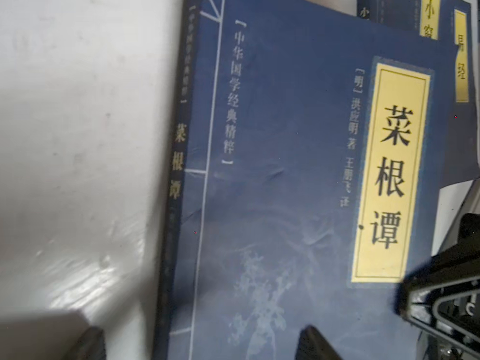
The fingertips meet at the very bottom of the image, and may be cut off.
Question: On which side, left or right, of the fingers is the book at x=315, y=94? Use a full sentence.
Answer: To line up with the book at x=315, y=94, the gripper must shift right.

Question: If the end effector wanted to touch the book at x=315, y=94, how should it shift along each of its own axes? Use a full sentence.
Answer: In gripper coordinates, the offset from the fingertips to the book at x=315, y=94 is 4.8 centimetres to the right, 4.9 centimetres up and 6.6 centimetres forward.

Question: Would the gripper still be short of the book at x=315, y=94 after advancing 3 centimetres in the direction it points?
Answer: yes

